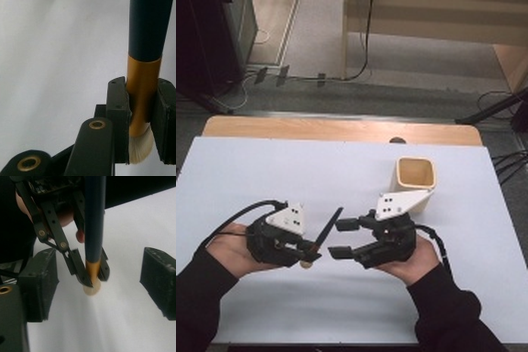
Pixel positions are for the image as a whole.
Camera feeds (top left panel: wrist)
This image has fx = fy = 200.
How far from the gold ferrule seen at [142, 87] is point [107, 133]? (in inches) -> Close to 1.2 inches.
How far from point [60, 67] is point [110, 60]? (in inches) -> Close to 2.2 inches.
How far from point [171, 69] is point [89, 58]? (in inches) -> Close to 3.7 inches.
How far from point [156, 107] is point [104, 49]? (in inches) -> Close to 6.1 inches.
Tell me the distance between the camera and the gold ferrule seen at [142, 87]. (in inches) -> I'd estimate 3.4 inches.
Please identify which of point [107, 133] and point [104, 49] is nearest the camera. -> Point [107, 133], it seems.
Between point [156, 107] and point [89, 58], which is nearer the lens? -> Going with point [156, 107].
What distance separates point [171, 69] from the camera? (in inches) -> Close to 8.5 inches.
